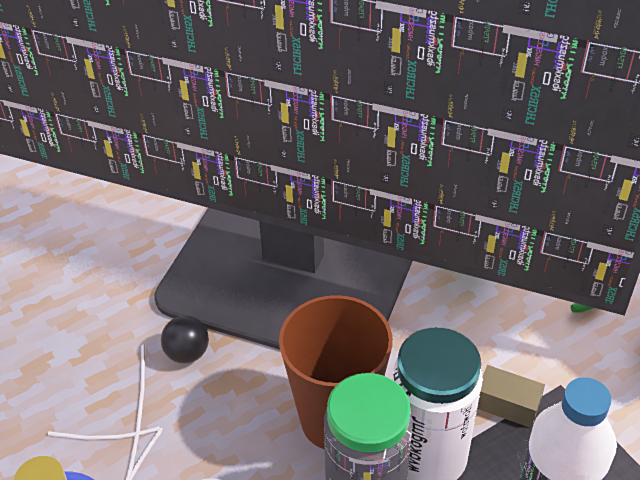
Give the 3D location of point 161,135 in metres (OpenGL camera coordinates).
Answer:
(-0.140, 0.093, -0.833)

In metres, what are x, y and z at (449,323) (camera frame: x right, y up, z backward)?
(0.121, -0.078, -0.877)

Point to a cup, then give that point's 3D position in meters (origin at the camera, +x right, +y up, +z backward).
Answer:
(330, 352), at (0.009, -0.095, -0.792)

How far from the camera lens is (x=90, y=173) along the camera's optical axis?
0.909 m

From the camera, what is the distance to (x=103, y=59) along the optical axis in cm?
79.2

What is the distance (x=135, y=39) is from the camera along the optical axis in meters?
0.763

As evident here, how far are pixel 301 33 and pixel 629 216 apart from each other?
282 mm

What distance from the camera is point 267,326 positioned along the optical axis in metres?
0.865

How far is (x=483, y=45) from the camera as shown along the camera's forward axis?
650 mm

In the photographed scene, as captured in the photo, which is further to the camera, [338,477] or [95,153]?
[95,153]

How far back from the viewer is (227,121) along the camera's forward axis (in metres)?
0.791

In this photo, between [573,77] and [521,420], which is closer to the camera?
[573,77]

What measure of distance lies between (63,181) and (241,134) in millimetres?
309

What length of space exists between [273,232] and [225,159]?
9.7cm

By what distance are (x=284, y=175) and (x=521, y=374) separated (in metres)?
0.274

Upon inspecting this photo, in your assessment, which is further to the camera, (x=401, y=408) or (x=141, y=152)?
(x=141, y=152)

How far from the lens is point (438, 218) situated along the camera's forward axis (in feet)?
2.566

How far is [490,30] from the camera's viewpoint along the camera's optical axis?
63.9 centimetres
